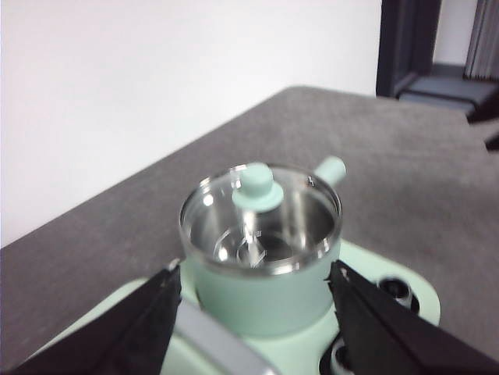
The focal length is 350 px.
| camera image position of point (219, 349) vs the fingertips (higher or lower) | lower |
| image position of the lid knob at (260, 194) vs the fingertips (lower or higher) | higher |
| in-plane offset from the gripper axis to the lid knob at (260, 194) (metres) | 0.004 to the right, 0.048 down |
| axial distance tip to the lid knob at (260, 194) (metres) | 0.196 |
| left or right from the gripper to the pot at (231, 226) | left |
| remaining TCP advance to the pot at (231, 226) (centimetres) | 25.9 |
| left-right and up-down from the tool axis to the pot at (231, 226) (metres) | 0.029 to the left, 0.112 down |
